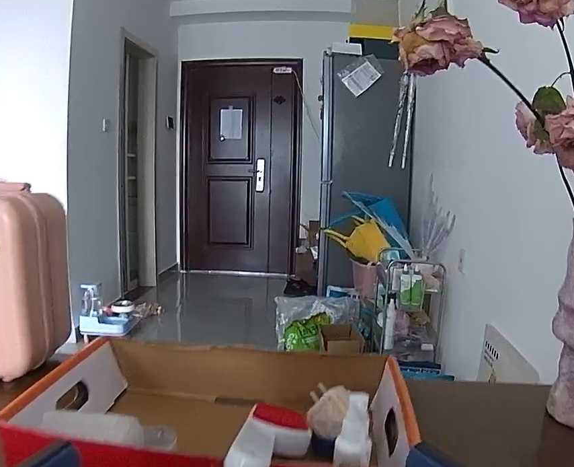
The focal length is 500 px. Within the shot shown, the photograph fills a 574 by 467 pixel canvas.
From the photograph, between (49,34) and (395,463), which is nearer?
(395,463)

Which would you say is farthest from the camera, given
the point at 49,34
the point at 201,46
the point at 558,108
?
the point at 201,46

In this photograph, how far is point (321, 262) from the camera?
317.1 centimetres

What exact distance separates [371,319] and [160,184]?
2.631 metres

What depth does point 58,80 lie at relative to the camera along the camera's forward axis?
261.9 cm

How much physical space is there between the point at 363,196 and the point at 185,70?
281.1 centimetres

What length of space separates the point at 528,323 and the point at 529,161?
0.434 meters

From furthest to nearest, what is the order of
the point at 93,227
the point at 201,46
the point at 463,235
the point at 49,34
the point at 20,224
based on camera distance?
the point at 201,46 → the point at 93,227 → the point at 49,34 → the point at 463,235 → the point at 20,224

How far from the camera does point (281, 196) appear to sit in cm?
483.6

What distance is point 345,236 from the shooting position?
2889mm

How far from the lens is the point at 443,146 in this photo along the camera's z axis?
2.242 m

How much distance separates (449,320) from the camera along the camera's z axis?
1.931 m

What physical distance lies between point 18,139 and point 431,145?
7.634 feet

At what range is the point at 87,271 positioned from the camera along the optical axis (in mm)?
3035

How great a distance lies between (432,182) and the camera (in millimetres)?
2439

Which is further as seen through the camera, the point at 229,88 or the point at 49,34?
the point at 229,88

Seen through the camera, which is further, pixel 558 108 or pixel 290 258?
pixel 290 258

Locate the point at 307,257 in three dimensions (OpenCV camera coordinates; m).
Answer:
(0.178, 0.206, 4.367)

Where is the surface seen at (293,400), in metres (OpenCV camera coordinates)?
(0.008, 0.183, 0.532)

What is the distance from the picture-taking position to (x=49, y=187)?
8.834ft

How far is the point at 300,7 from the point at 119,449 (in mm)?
4592

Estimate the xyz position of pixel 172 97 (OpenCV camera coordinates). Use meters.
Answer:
(-1.062, -1.328, 4.615)

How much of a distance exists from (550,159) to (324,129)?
6.711 ft
